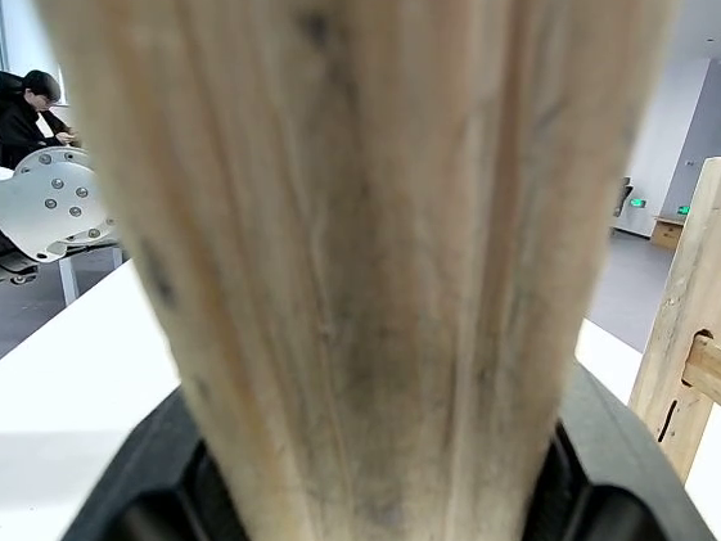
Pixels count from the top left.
the spot at pixel (116, 23) depth from viewpoint:
5.2 cm.
closer to viewer the spot at pixel (116, 352) vs the spot at pixel (233, 73):
The spot at pixel (233, 73).
the spot at pixel (319, 341) depth value:
5.2 cm.
d(the spot at pixel (400, 8), the spot at pixel (116, 23)):
3.6 cm.
